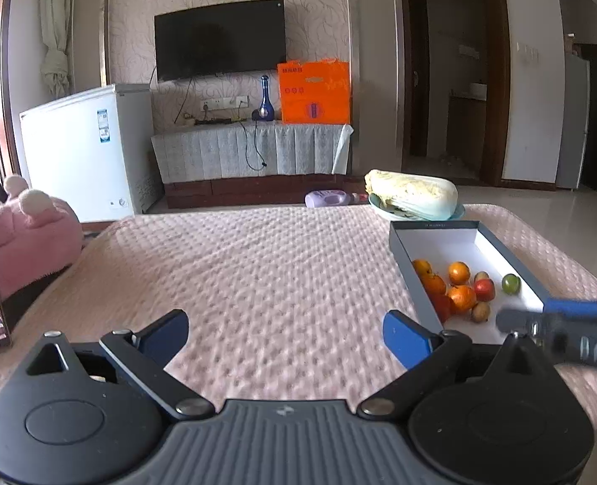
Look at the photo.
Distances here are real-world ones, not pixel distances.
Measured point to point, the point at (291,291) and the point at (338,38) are 83.4 inches apart.
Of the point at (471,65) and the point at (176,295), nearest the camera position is the point at (176,295).
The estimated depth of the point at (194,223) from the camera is 23.9 inches.
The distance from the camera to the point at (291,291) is 16.1 inches.
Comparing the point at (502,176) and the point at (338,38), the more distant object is the point at (502,176).
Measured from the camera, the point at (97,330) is 12.6 inches away.
